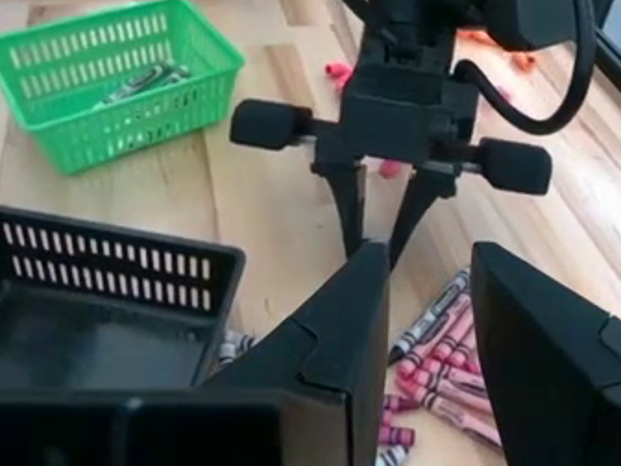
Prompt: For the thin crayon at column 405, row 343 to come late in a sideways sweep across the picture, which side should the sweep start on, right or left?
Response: Left.

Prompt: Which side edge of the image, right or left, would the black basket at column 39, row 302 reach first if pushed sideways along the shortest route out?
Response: Left.

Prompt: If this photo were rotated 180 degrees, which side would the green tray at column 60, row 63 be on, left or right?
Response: Right.

